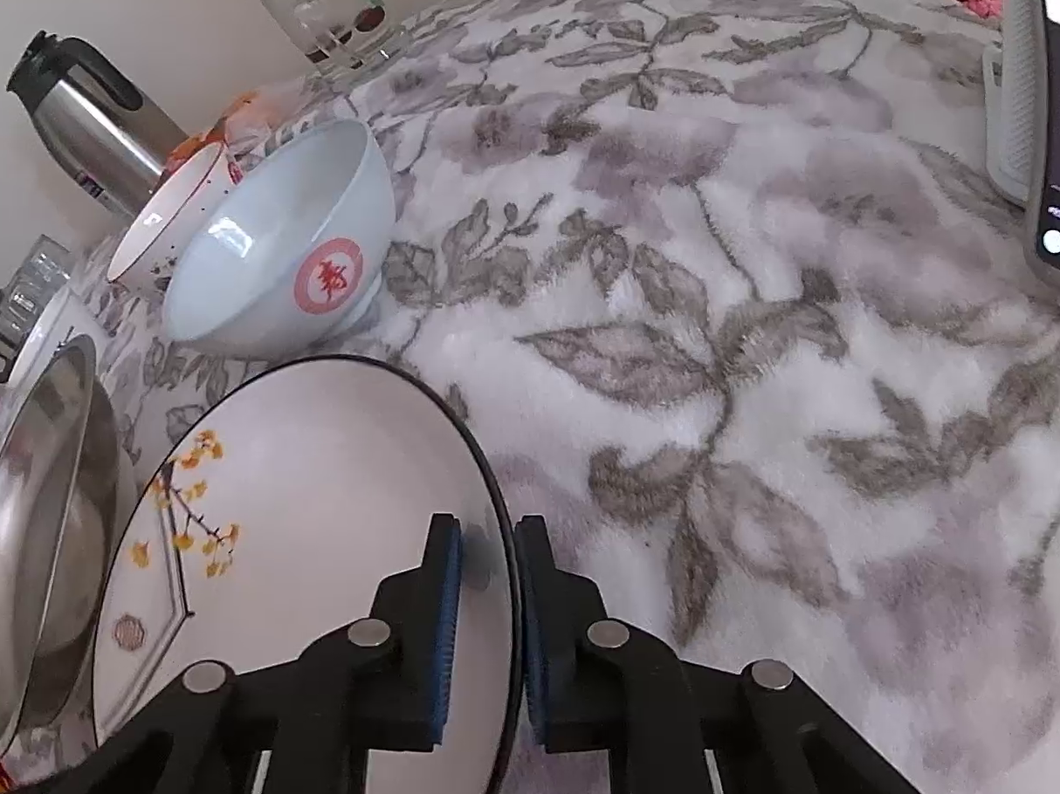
**In a per-half count of items, which half's total, left or right, does the red emblem near (326, 279) not add to?**
right

**If the goal is to get the steel kettle near (99, 125) farther from the photo's vertical midline, should I tap its left or right side?**
right

**Measuring how far the red emblem near (326, 279) is from the steel kettle near (99, 125), with the tape's end hooked on the red emblem near (326, 279), which way does the tape run across the photo: right or left?**
left

**Raising the minimum range of a depth filter until one of the steel kettle near (99, 125) or the red emblem near (326, 279) is dropped, which goes first?**
the red emblem

**If this photo were flipped vertically, which side would the floral cloth near (714, 283) be on, right or left?**
right

